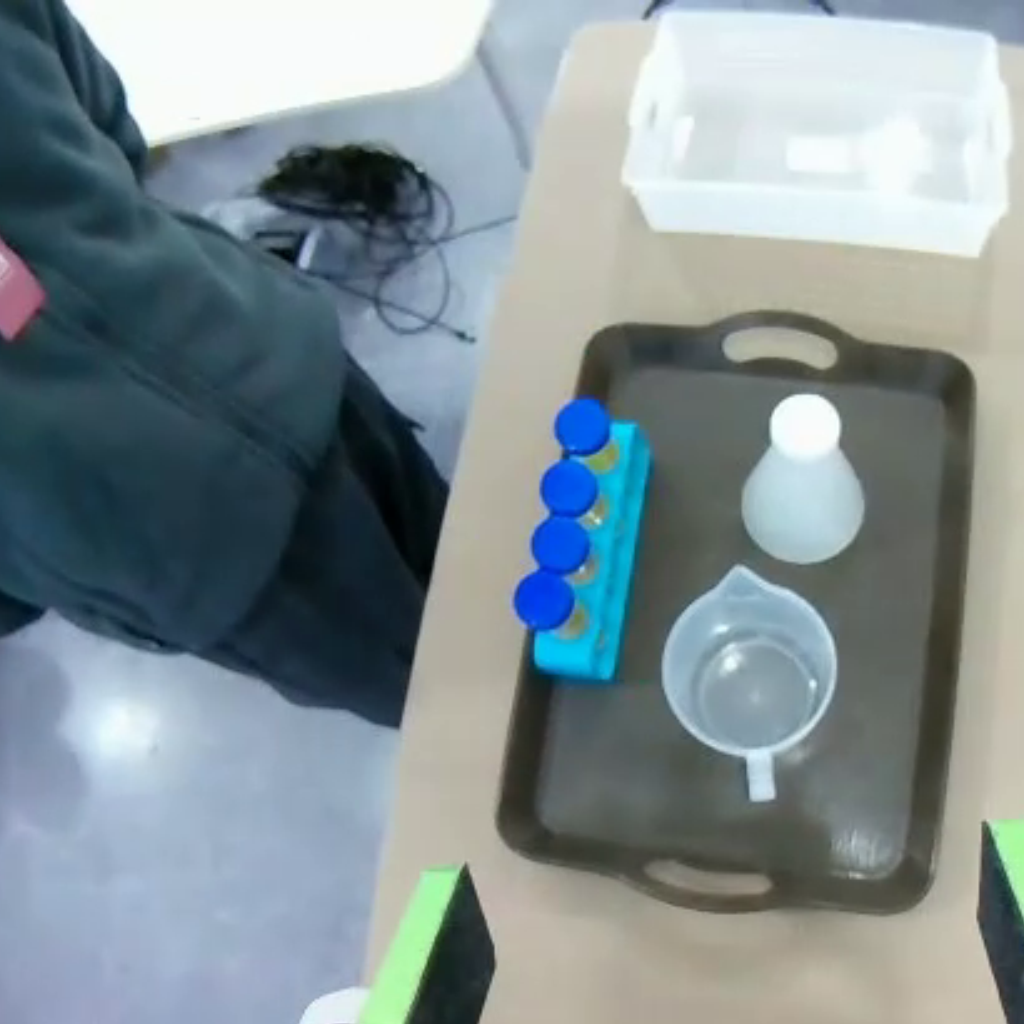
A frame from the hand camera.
Is the translucent white conical flask's width bigger than 100mm?
no

